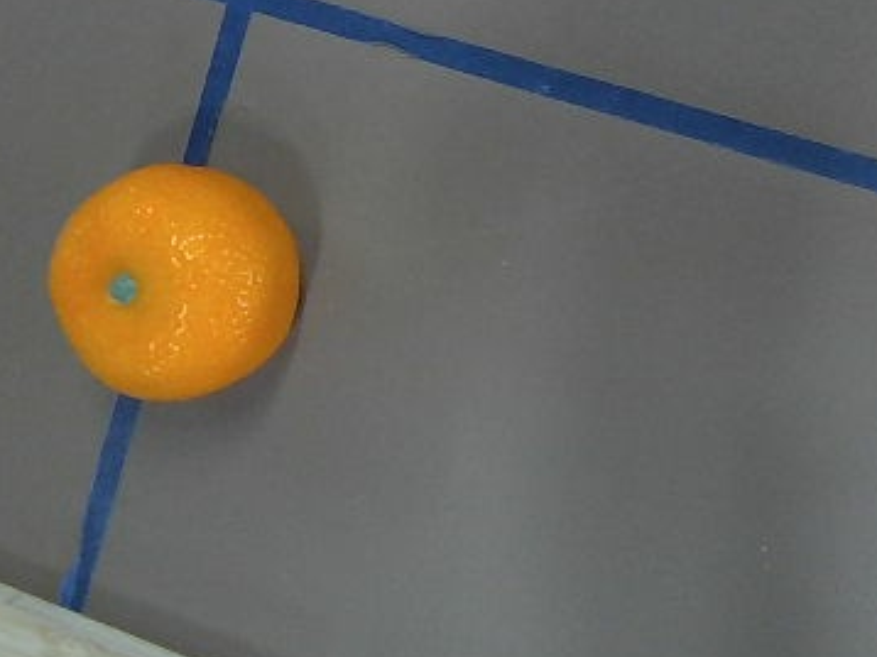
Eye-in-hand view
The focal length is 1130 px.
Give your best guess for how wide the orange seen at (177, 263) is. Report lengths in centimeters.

7.3 cm

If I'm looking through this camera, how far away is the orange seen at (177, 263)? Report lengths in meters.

0.339 m

